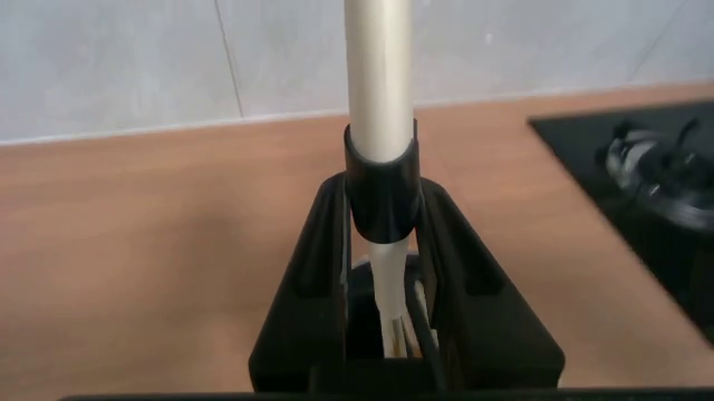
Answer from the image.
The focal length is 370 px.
1. Give the 3D distance separating pixel (638, 295) and pixel (597, 137). Measure in cm.
My estimate is 31.4 centimetres.
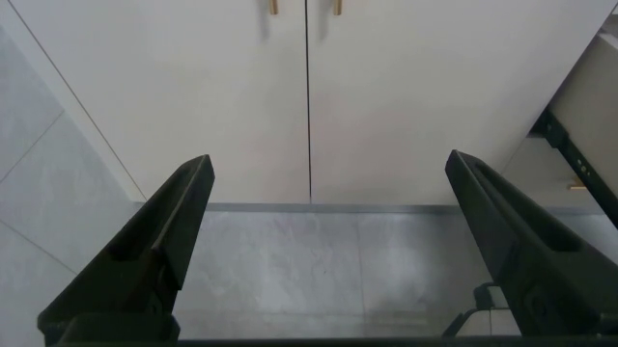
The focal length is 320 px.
2. Give the 3D distance separating the grey tiled floor at pixel (289, 255) and pixel (422, 321). Measure in cm.
My estimate is 36.6 centimetres.
